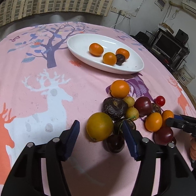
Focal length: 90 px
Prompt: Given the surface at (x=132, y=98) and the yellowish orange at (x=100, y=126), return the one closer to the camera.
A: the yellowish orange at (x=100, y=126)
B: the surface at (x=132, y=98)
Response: A: the yellowish orange at (x=100, y=126)

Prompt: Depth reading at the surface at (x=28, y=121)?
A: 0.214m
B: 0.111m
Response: B: 0.111m

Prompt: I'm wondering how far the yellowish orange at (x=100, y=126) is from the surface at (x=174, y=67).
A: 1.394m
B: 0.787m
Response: A: 1.394m

